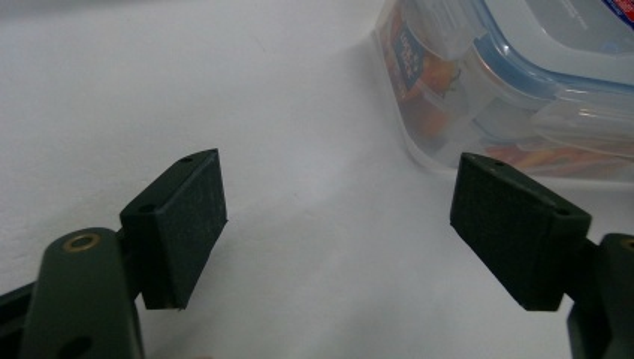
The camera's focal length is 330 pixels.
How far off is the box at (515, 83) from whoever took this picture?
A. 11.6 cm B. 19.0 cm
A.
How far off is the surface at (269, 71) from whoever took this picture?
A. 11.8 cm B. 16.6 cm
B.
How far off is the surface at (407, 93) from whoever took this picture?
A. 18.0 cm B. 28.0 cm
A.
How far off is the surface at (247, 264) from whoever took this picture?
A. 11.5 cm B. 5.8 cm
A.
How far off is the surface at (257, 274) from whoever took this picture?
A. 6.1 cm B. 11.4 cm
B.
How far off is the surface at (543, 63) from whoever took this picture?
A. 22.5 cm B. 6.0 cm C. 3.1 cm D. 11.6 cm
D.
